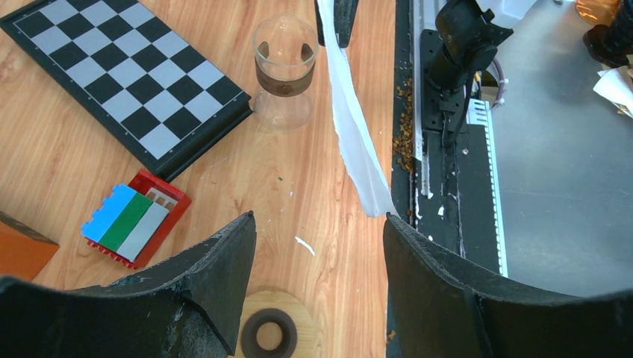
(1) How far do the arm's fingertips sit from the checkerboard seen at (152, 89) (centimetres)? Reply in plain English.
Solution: 37.6 cm from the fingertips.
